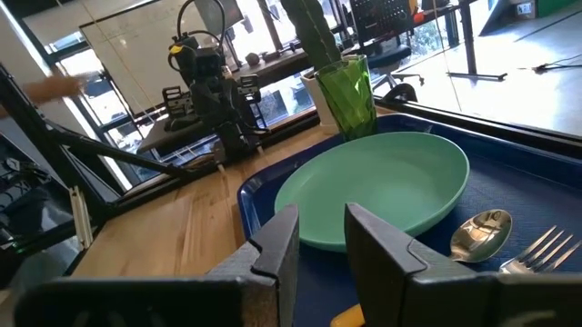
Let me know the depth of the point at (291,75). 113.4 centimeters.
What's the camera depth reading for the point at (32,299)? 3.4 centimeters.
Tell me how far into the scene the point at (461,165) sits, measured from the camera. 34.6 centimeters.
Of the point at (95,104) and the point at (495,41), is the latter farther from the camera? Yes.
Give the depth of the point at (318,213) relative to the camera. 41.2 centimeters.
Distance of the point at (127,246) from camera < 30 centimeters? No.
